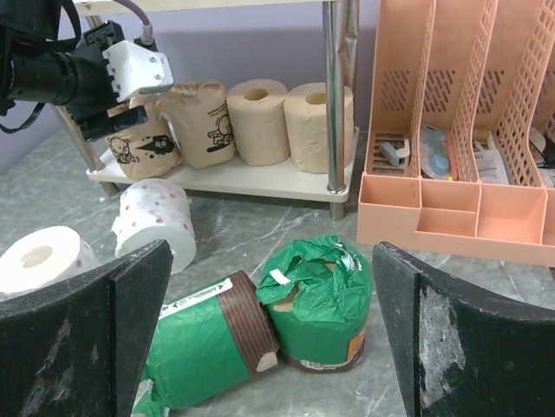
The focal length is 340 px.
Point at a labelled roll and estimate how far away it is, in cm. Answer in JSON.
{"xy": [255, 102], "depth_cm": 54.6}
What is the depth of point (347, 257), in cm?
34.6
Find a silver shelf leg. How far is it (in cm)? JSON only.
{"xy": [334, 23], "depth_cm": 36.3}
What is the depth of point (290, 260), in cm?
37.2
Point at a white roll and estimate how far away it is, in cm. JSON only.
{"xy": [154, 213], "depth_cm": 48.7}
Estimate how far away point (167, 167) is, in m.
0.60
